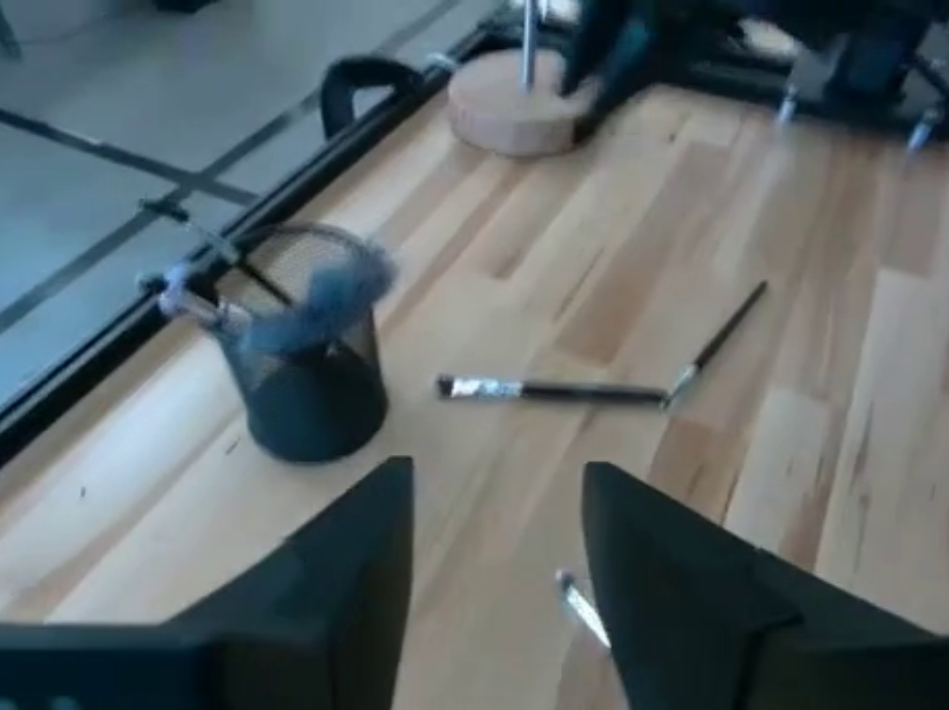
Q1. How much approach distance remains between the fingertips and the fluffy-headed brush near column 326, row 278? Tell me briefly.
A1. Looks like 19.2cm.

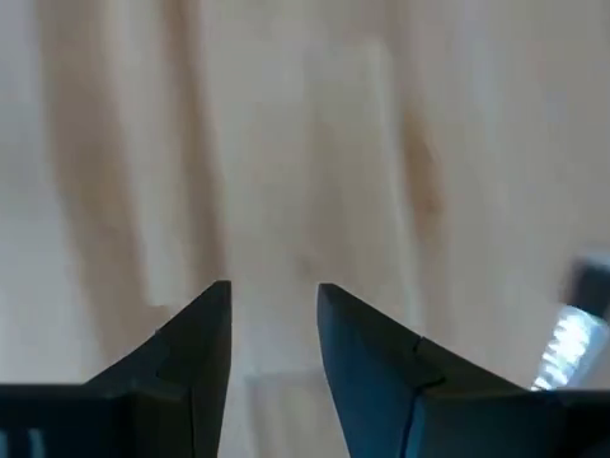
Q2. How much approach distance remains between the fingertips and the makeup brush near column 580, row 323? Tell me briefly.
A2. Looks like 6.0cm.

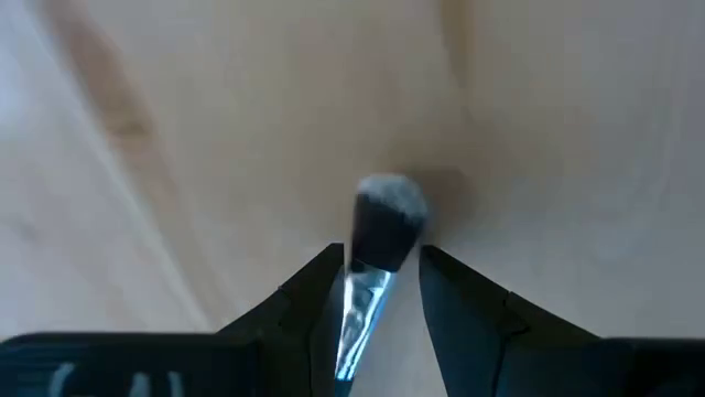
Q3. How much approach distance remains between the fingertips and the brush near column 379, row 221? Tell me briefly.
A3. Looks like 0.5cm.

